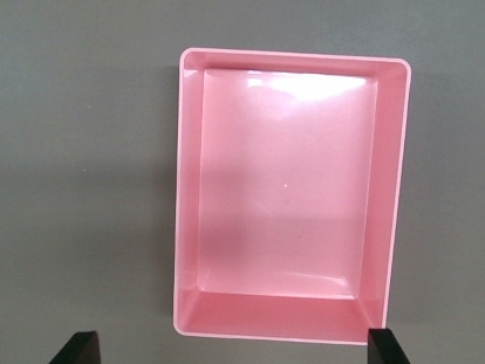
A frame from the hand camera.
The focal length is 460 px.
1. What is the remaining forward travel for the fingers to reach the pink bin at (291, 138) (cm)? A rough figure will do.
42 centimeters.
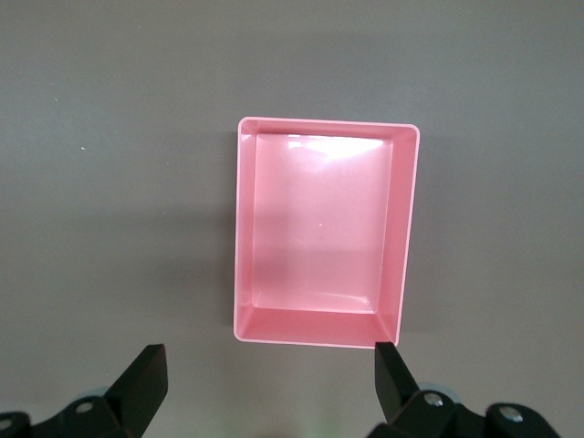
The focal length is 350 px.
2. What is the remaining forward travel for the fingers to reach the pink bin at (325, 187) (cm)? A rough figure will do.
42 centimeters.
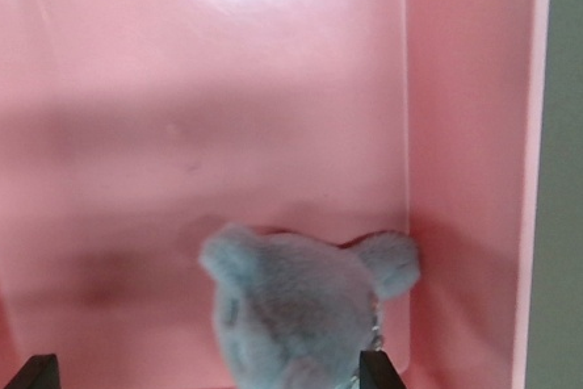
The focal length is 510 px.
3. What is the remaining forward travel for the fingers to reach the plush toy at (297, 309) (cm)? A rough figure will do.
3 centimeters.
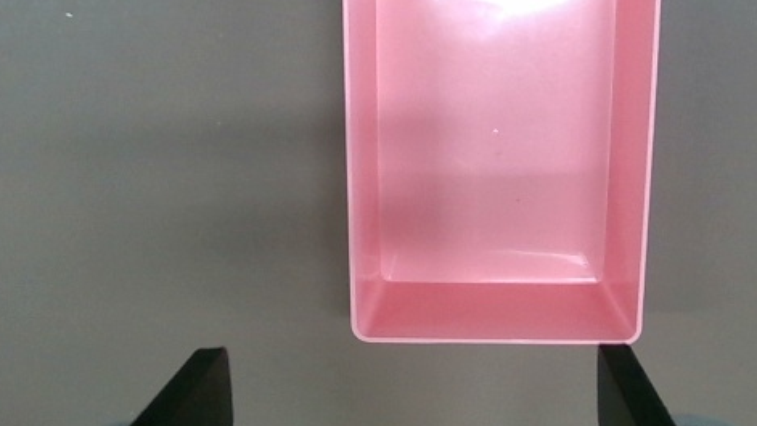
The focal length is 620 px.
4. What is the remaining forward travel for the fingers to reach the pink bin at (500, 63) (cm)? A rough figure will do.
42 centimeters.
